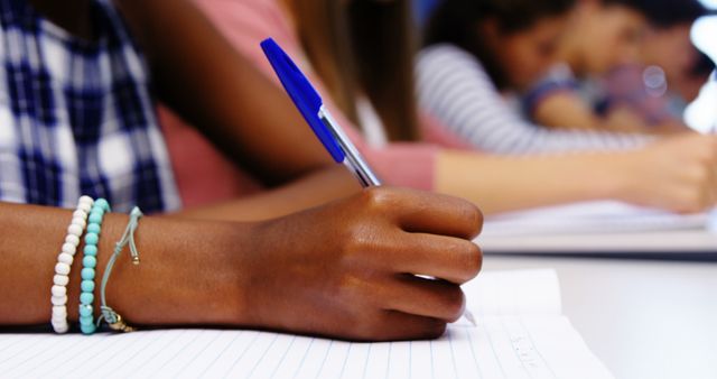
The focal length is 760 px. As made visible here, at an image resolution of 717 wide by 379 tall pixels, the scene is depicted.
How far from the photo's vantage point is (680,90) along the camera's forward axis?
1.96 meters

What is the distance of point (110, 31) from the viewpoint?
669 millimetres

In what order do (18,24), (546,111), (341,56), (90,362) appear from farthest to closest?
1. (546,111)
2. (341,56)
3. (18,24)
4. (90,362)

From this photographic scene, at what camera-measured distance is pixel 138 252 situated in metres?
0.37

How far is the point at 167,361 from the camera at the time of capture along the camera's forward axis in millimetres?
299

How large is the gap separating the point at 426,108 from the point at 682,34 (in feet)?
2.75

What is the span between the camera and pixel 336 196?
63 centimetres

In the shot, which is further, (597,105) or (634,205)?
(597,105)

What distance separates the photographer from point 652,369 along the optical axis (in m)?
0.31

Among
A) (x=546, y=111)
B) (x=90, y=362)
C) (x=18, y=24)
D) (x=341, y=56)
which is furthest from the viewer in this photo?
(x=546, y=111)

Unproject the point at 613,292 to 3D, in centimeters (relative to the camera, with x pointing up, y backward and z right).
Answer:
(-7, -48, 16)

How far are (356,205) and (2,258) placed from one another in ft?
0.55

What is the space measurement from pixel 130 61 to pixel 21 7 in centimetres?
10

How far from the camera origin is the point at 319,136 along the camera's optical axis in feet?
1.12

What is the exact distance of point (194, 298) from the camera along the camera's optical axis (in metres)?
0.36

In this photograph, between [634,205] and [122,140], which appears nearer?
[122,140]

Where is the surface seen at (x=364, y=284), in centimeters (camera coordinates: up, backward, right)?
(-4, -33, 0)

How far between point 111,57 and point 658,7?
5.64 feet

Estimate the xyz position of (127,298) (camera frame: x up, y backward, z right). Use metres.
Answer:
(-0.05, -0.36, -0.11)

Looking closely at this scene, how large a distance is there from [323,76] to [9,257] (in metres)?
0.77

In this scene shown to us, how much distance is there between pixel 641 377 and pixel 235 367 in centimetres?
16

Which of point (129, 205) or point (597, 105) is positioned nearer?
point (129, 205)

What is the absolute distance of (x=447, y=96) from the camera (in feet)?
5.19
